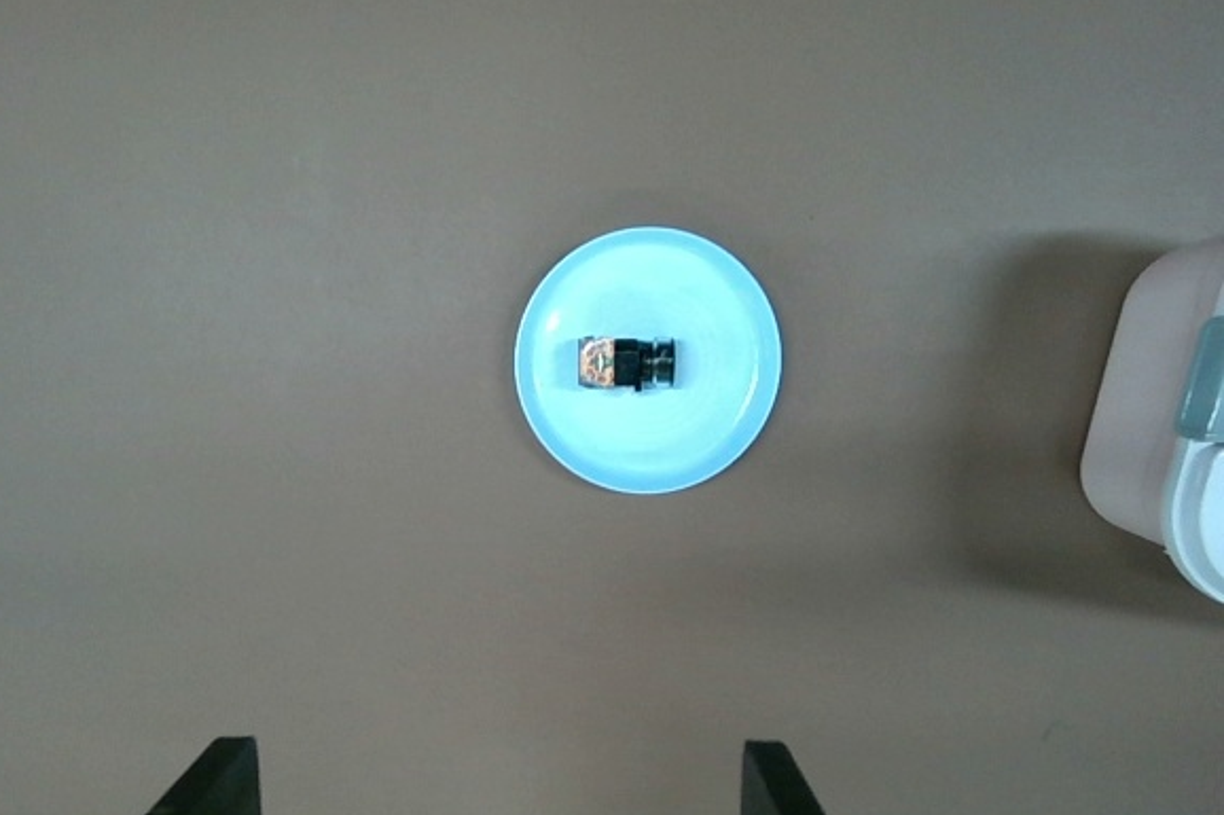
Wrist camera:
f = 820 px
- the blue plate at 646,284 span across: 18.7 cm
